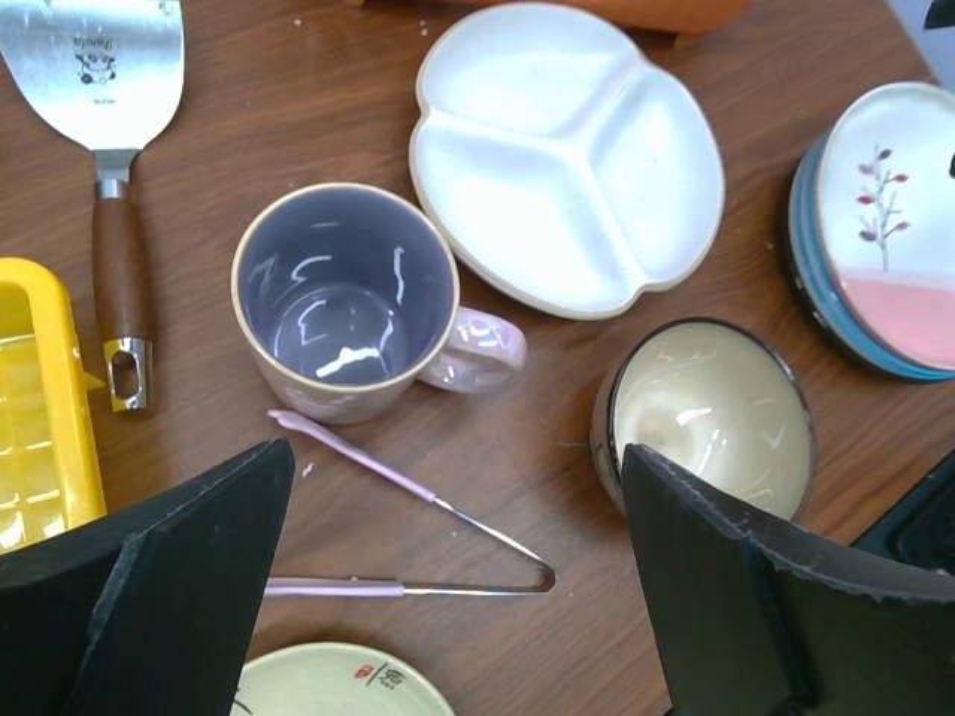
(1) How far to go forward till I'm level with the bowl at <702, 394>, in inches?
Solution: 5.7
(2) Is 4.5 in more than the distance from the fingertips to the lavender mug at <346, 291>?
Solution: No
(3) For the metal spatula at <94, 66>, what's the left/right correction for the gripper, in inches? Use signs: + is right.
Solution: -7.9
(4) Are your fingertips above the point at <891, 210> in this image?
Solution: No
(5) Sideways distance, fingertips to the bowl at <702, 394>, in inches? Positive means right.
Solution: 5.6
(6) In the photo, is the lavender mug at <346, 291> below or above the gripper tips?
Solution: Above
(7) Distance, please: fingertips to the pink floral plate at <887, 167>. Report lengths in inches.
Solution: 16.7
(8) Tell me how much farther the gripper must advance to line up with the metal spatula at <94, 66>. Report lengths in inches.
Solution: 9.7
